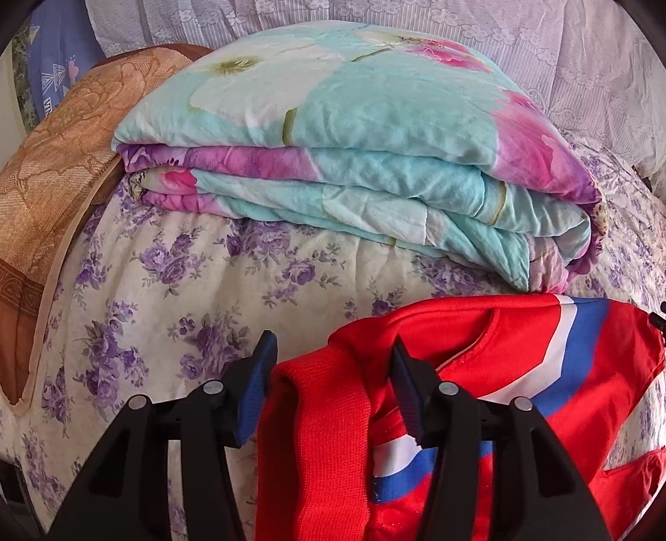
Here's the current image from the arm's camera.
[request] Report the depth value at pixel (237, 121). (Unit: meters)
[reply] Approximately 0.139 m.
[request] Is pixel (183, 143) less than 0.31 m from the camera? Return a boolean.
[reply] True
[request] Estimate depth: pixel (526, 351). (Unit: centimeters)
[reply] That's 12.3 cm.
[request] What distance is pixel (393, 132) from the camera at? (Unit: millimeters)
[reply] Its depth is about 132 mm.
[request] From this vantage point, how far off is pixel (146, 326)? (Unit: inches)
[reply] 5.2 in, roughly.
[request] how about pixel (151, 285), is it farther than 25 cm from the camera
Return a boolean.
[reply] False
